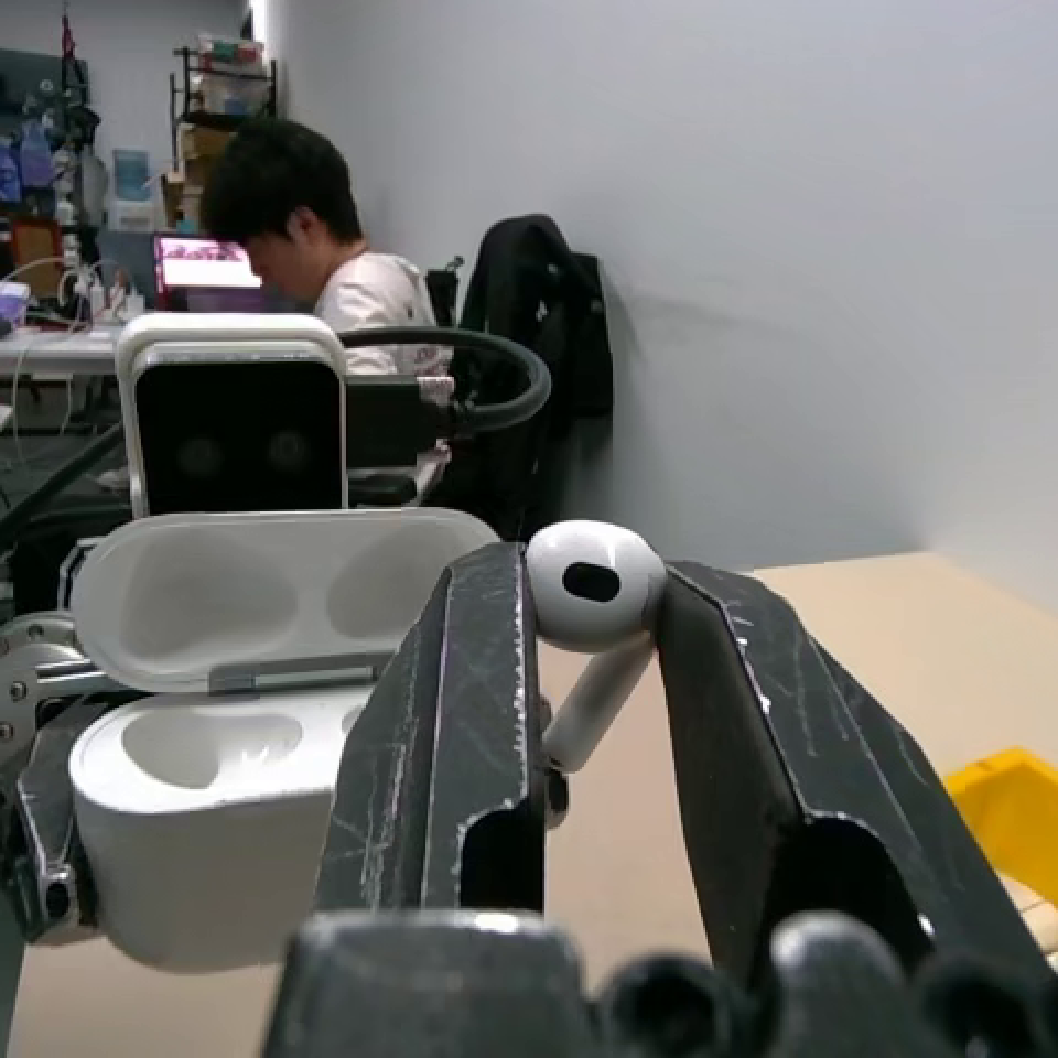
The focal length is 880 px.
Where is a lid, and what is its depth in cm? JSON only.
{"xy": [217, 605], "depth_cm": 14.0}
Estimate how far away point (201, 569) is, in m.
0.142
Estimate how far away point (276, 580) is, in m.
0.145
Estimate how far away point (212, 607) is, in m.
0.140
